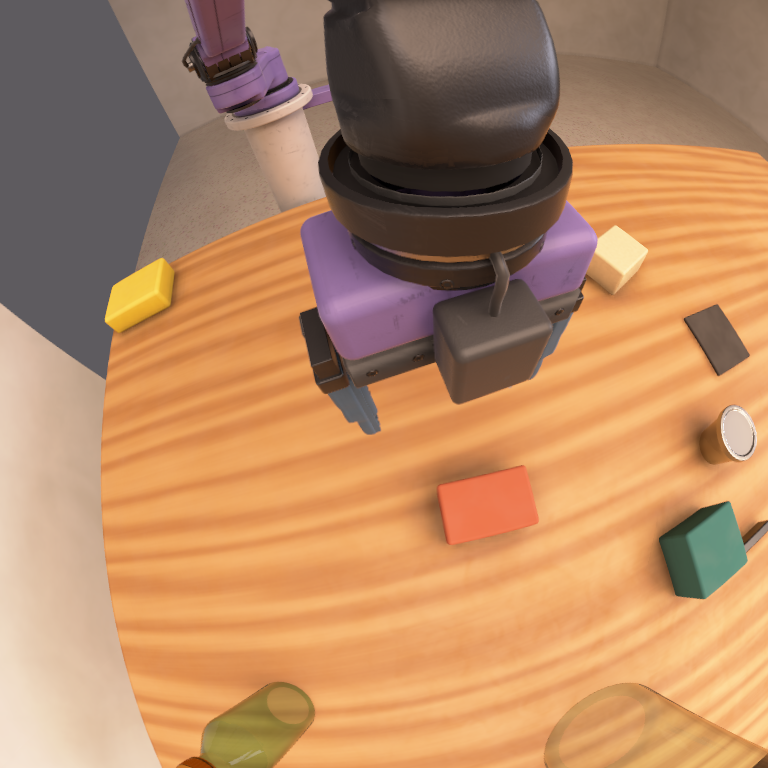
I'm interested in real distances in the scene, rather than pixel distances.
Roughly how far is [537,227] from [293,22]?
4.371 meters

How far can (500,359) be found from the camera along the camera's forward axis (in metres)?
0.101

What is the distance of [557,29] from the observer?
8.680 ft

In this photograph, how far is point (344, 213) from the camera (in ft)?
0.265

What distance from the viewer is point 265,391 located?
1.514ft

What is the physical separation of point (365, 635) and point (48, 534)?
43.88 inches

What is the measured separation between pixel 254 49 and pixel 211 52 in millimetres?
87

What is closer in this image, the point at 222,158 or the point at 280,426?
the point at 280,426

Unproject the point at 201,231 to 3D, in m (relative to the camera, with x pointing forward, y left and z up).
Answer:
(1.953, 1.153, 0.963)

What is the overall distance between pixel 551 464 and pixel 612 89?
4.386 m

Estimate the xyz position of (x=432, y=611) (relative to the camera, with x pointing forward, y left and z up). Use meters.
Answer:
(0.322, -0.050, -0.235)

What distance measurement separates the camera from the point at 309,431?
428 mm

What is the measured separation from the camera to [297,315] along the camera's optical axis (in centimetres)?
50.8

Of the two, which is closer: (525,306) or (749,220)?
(525,306)

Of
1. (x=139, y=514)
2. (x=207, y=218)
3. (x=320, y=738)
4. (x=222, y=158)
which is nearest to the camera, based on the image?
(x=320, y=738)

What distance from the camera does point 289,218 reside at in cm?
61.5

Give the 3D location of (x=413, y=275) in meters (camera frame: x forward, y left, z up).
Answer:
(0.092, -0.008, 0.028)

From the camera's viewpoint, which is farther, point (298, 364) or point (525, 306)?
point (298, 364)

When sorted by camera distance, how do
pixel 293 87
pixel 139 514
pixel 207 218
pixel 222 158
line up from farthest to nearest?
pixel 222 158, pixel 207 218, pixel 293 87, pixel 139 514

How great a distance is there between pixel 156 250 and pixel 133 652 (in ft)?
7.849

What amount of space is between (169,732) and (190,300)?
694 mm

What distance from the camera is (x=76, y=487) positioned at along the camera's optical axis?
2.991ft

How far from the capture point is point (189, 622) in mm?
340
